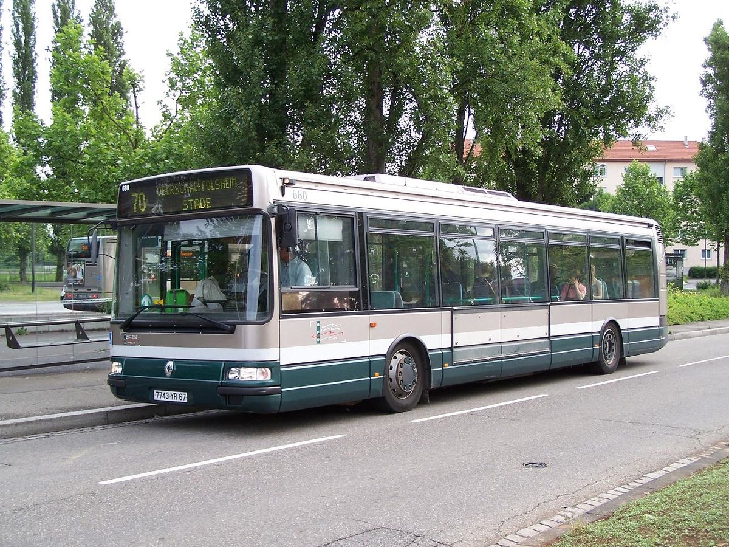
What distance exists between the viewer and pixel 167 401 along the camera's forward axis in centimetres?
895

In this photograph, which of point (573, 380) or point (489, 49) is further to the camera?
point (489, 49)

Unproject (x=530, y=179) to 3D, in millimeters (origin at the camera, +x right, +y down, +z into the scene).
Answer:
(6207, -3519, 28734)

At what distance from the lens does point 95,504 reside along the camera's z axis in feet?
19.5

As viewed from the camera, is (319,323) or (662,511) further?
(319,323)

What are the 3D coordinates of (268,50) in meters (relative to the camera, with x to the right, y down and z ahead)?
(-2.05, -4.79, 16.44)

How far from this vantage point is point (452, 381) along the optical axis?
1132 cm

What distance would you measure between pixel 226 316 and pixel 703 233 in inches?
2578

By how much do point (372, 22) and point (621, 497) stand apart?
12.2 meters

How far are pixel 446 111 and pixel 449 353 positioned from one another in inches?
278

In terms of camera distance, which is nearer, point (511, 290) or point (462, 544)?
point (462, 544)

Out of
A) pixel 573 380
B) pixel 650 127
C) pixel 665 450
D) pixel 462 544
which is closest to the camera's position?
pixel 462 544

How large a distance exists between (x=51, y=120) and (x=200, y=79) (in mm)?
6827

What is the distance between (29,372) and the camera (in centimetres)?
1401

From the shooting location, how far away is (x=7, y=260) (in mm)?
13984

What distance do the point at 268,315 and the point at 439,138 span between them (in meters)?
9.31

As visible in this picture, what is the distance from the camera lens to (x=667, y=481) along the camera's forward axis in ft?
22.1

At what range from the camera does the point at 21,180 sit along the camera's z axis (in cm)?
2480

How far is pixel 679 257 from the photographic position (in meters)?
52.0

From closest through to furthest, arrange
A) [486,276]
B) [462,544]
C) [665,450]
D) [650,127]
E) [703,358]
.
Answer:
[462,544]
[665,450]
[486,276]
[703,358]
[650,127]

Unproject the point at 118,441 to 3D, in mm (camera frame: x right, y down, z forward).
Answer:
(-2760, 1882, 8586)

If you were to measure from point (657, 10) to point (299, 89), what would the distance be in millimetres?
16542

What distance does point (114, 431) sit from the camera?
9.25 meters
